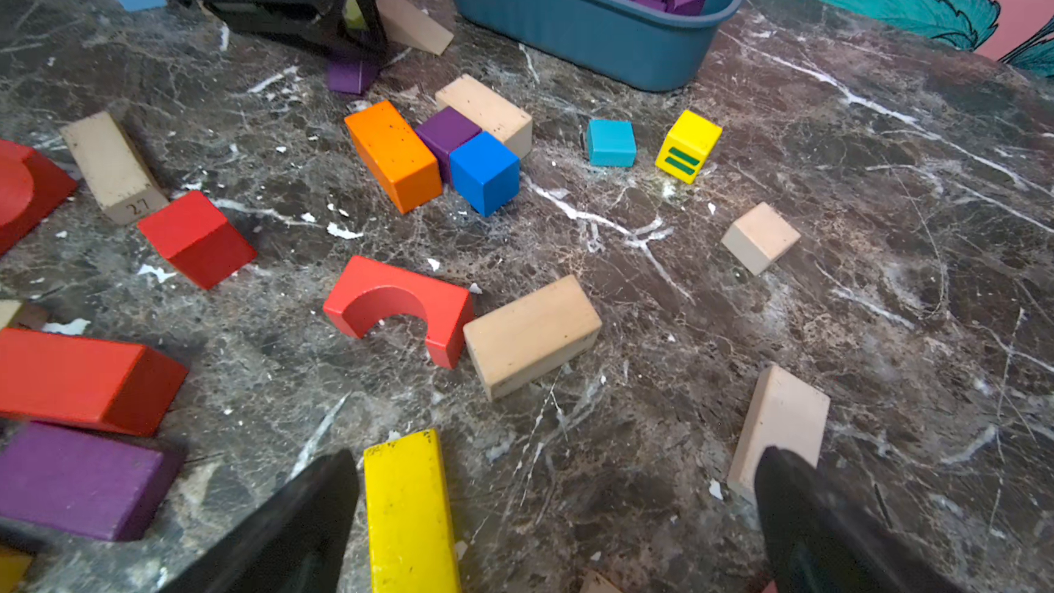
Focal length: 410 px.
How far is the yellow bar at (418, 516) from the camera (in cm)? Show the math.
Real span ≈ 3.2 cm
Edges: (367, 523), (450, 512)
Apparent span = √((450 - 367)² + (523 - 512)²) = 84 px
Distance from the camera = focal length · real span / apparent span = 410 · 3.2 / 84 = 15.6 cm
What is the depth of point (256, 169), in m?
0.260
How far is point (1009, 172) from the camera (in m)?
0.321
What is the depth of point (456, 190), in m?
0.265
